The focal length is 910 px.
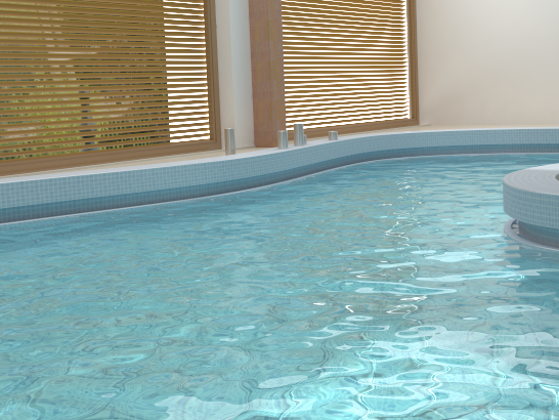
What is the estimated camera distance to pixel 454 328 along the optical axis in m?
3.74

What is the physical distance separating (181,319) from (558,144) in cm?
895

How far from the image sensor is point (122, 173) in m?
7.99

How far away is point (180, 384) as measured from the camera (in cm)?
321

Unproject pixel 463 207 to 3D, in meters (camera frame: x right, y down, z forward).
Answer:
(1.47, -0.02, 7.23)

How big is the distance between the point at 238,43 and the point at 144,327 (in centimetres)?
765

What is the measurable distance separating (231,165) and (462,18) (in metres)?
7.56

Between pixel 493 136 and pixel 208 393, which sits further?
pixel 493 136

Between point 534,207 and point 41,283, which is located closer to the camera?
point 41,283

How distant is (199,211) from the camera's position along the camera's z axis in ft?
25.2

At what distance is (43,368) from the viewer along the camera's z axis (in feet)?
11.4

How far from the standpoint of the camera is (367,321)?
3.92 m

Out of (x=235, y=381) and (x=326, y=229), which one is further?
(x=326, y=229)

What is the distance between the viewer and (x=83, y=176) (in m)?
7.77

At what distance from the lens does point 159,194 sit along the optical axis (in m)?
8.37

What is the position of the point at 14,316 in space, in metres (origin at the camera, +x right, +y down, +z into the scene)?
(-1.23, 0.49, 4.32)

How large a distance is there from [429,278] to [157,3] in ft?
23.0

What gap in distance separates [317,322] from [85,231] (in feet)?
11.0

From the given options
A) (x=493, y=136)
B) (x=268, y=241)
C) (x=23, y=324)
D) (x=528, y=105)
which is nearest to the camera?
(x=23, y=324)

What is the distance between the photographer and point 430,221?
6.57m

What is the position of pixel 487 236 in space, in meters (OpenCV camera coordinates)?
(1.36, 0.17, 5.87)

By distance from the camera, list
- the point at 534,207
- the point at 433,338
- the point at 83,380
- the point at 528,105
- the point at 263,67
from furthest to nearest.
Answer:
the point at 528,105
the point at 263,67
the point at 534,207
the point at 433,338
the point at 83,380

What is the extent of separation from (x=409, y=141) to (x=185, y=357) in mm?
8964
